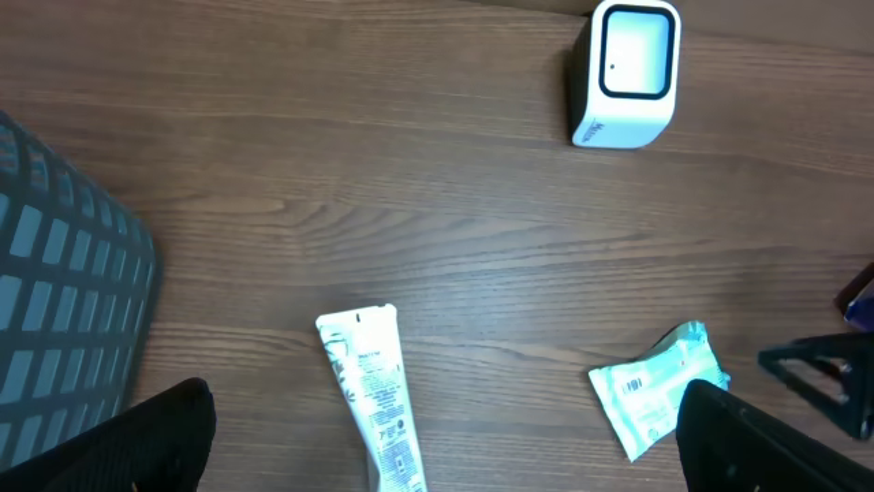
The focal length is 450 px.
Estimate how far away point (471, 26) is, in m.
0.499
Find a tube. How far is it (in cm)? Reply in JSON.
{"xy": [359, 330], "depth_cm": 38.7}
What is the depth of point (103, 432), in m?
0.068
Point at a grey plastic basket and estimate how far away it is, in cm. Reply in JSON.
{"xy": [79, 264], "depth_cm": 26.7}
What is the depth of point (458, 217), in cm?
44.7
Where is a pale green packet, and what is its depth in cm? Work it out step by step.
Pixel: (638, 387)
Edge pixels: (608, 418), (718, 362)
Size in pixels = sqrt((718 - 608)^2 + (418 - 362)^2) = 123 px
Physical size ≈ 11.7 cm
Depth = focal length * physical size / size in pixels = 450 * 11.7 / 123 = 42.8 cm
